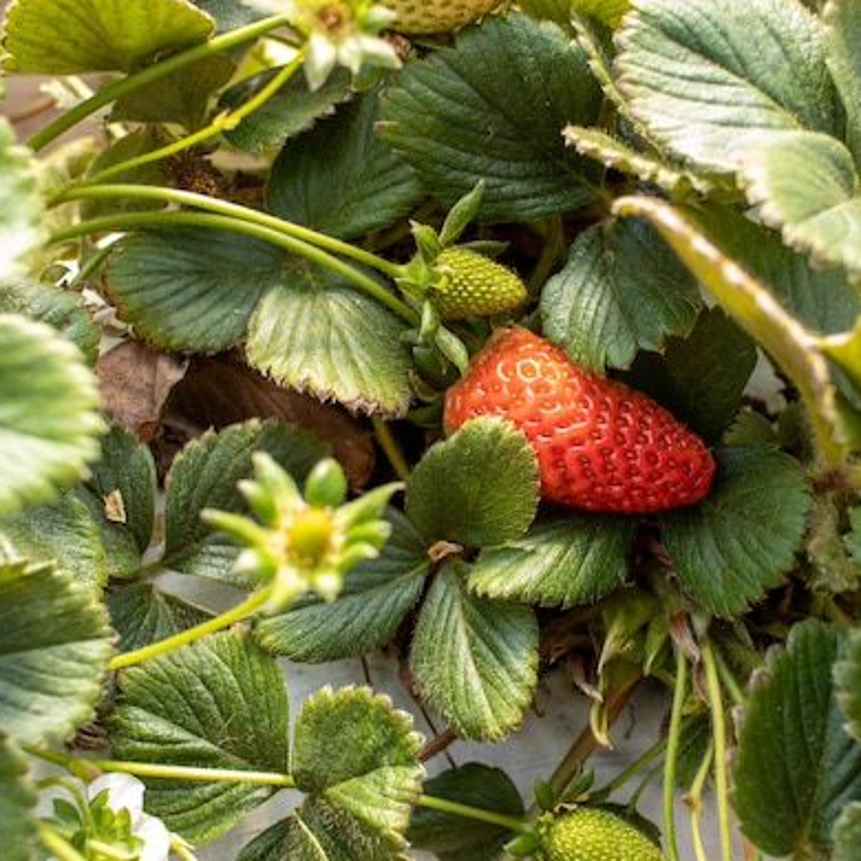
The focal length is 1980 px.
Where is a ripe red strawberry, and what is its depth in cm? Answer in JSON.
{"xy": [583, 429], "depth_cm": 31.8}
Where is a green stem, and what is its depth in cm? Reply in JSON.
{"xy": [151, 78], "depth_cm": 32.3}
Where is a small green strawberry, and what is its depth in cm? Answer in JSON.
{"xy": [473, 285], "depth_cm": 32.3}
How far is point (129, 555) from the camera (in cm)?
32.8
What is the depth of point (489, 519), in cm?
32.1
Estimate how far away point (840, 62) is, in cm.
31.2
